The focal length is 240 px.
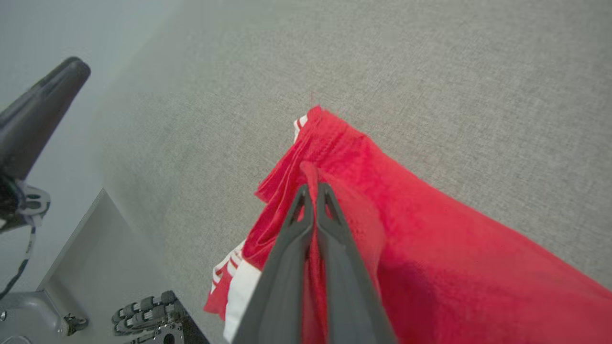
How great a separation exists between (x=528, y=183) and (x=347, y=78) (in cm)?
14.9

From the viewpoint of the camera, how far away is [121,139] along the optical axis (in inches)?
12.43

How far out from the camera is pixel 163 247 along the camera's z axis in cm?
24.0

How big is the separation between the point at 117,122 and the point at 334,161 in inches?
13.72

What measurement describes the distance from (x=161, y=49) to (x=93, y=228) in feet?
2.549

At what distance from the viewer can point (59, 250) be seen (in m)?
0.693

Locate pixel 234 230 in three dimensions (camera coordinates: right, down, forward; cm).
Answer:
(-6.0, 5.2, 20.3)

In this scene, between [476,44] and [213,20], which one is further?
[213,20]

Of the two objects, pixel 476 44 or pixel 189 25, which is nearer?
pixel 476 44

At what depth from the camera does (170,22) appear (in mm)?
384

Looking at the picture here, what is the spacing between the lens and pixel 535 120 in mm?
148

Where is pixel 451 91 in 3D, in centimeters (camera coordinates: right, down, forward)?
(10.9, -5.9, 17.3)

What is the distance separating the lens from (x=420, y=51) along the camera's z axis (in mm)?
194

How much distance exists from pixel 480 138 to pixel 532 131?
0.031 metres

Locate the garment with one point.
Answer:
(430, 248)

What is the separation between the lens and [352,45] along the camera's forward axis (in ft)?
0.724

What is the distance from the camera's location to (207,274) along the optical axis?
0.676ft

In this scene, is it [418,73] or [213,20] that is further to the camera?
[213,20]
